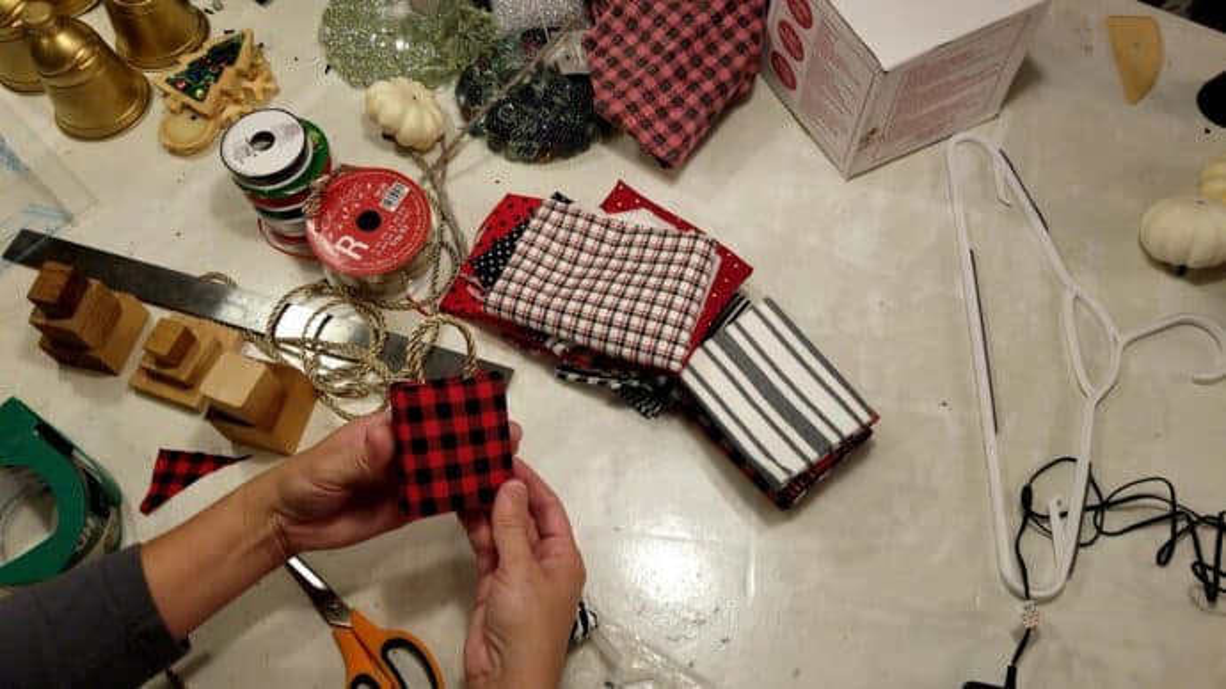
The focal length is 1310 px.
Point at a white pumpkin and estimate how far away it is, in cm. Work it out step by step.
Position in the image: (406, 112)
Opposite edges: (370, 86), (439, 137)
Span in pixels = sqrt((439 - 370)**2 + (137 - 86)**2) = 86 px
Physical span ~ 7.9 cm
Depth = focal length * physical span / span in pixels = 1310 * 7.9 / 86 = 120.3 cm
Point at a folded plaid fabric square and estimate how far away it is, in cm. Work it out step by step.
Position in the image: (608, 285)
Opposite edges: (507, 267), (704, 302)
Span in pixels = sqrt((704 - 507)**2 + (302 - 267)**2) = 200 px
Physical span ~ 16.8 cm
Depth = focal length * physical span / span in pixels = 1310 * 16.8 / 200 = 110.0 cm
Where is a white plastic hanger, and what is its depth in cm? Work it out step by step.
Position in the image: (1077, 364)
Opposite edges: (999, 148), (1063, 588)
Span in pixels = sqrt((1063 - 999)**2 + (588 - 148)**2) = 445 px
Physical span ~ 36.5 cm
Depth = focal length * physical span / span in pixels = 1310 * 36.5 / 445 = 107.4 cm
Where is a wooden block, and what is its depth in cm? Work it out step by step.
Position in the image: (198, 364)
Opposite edges: (148, 395), (226, 327)
Span in pixels = sqrt((226 - 148)**2 + (395 - 327)**2) = 103 px
Physical span ~ 8.8 cm
Depth = focal length * physical span / span in pixels = 1310 * 8.8 / 103 = 111.9 cm
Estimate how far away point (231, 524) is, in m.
0.956
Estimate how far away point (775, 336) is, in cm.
108.0
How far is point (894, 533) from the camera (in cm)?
107.1
